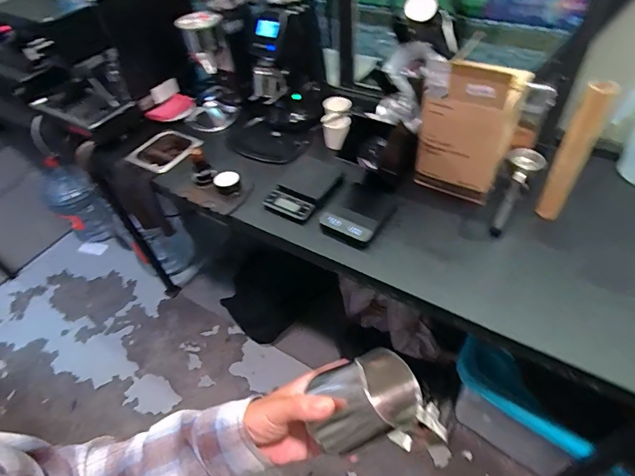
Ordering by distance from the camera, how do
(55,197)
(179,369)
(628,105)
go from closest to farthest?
(628,105) → (179,369) → (55,197)

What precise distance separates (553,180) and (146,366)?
5.588ft

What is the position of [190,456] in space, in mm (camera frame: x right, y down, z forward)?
(-125, 215, 397)

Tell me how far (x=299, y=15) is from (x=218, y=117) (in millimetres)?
458

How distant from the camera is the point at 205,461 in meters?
0.39

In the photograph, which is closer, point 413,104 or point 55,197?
point 413,104

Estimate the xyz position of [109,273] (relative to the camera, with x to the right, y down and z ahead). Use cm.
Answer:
(-107.6, 18.5, 208.2)

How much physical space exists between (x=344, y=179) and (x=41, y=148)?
987 millimetres

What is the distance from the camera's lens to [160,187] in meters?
1.15

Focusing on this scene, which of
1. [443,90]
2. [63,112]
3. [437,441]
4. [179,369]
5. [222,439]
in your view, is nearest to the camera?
[222,439]

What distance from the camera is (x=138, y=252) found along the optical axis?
2.02 meters

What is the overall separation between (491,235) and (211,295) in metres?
1.43

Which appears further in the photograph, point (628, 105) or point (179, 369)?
point (179, 369)

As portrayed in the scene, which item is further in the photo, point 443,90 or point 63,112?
point 63,112

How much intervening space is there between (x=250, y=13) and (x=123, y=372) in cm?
149.8

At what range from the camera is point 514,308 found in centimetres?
86.6

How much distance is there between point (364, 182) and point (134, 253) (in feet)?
4.95

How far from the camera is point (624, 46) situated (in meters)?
0.90

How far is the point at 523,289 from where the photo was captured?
867 mm

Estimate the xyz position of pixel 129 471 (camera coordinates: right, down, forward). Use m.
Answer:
(-0.181, 0.225, 0.388)

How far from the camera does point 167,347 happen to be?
5.972 ft

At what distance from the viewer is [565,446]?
968 mm

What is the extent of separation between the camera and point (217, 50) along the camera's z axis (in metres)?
1.24
